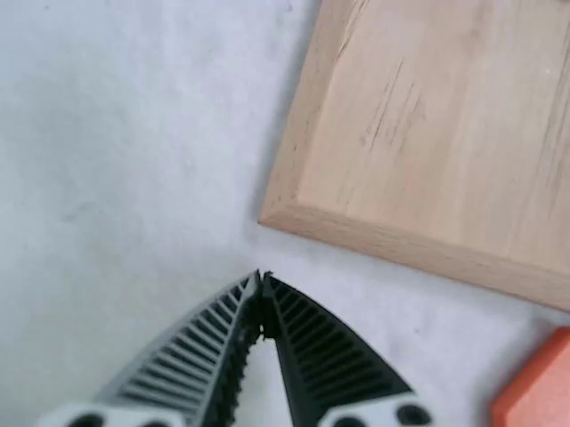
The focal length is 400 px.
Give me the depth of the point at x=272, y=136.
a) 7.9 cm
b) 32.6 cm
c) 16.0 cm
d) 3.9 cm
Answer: c)
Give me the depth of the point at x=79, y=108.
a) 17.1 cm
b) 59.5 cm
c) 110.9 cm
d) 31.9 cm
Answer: a)
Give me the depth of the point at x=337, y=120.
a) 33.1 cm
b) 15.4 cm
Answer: b)
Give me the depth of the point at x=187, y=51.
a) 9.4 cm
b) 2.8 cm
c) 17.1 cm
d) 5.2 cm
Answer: c)
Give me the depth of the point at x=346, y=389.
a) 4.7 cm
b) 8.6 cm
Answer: b)
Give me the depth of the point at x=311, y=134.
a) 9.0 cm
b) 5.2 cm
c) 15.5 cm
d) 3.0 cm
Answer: c)
